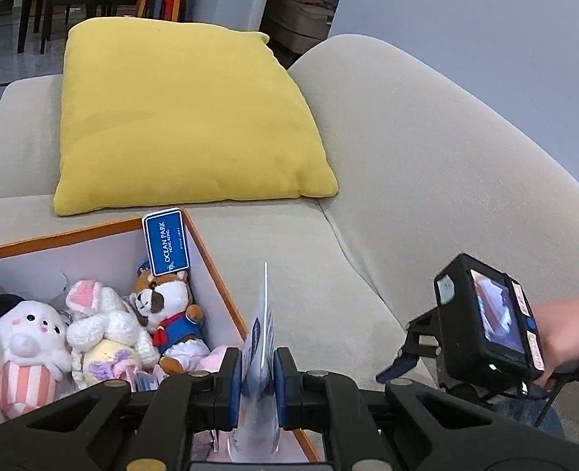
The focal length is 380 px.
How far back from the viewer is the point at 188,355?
12.26 inches

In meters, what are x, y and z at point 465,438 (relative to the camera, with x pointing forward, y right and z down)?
(0.064, 0.036, 0.039)

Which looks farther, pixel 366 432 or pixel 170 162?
pixel 170 162

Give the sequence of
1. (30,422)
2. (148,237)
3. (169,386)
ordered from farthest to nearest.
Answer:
(148,237) > (169,386) > (30,422)

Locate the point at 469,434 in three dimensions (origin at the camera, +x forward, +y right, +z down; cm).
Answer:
(6.5, 3.7, 3.9)

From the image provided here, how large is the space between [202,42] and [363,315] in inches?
17.14

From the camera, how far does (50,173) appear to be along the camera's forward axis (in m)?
0.45

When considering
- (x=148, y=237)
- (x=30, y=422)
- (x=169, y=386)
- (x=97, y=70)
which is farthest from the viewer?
(x=97, y=70)

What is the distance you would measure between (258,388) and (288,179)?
0.45m

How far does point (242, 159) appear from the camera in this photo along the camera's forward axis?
0.51m

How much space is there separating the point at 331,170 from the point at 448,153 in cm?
18.7

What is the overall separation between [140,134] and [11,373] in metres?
0.31

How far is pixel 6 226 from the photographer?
395 millimetres

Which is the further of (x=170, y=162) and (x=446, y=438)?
(x=170, y=162)

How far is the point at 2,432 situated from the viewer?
5.6 centimetres

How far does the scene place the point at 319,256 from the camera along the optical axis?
1.710 ft

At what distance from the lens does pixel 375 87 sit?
1.777 feet

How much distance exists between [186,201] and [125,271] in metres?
0.18

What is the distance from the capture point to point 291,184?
1.857 feet

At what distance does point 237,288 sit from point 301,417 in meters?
0.35

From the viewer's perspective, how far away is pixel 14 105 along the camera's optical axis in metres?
0.45

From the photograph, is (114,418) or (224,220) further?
(224,220)

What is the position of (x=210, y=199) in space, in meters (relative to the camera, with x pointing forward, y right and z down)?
(0.518, -0.106, -0.050)
